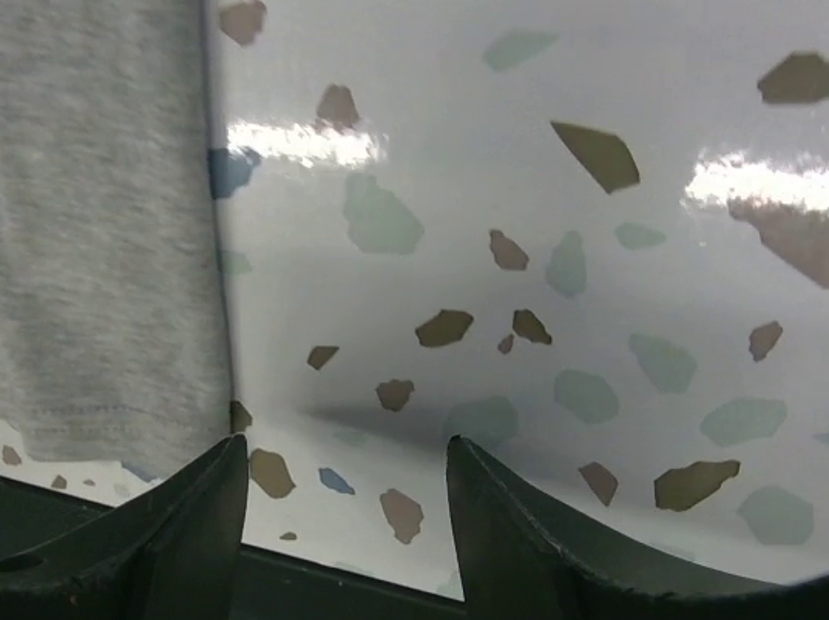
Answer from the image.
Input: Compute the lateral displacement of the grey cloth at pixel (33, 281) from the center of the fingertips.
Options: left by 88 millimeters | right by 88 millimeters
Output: left by 88 millimeters
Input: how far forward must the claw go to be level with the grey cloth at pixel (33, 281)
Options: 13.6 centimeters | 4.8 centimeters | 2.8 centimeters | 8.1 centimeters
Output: 4.8 centimeters
